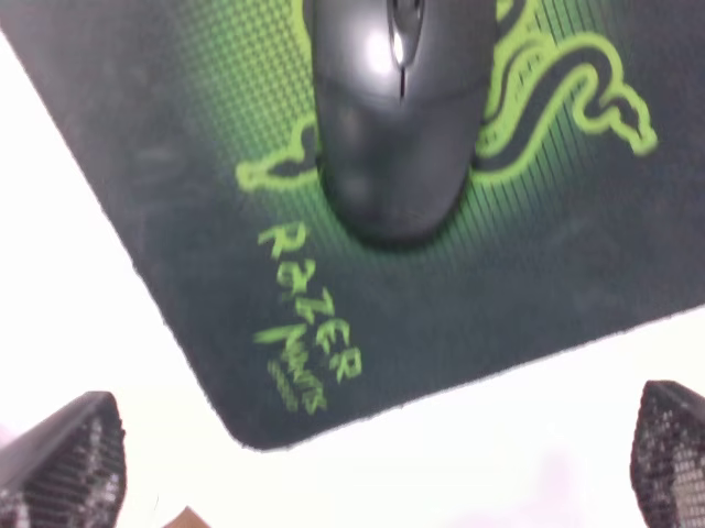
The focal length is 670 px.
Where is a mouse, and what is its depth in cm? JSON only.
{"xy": [402, 66], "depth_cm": 20.4}
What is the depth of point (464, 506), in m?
0.303
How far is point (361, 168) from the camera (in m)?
0.220
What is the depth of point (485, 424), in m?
0.289
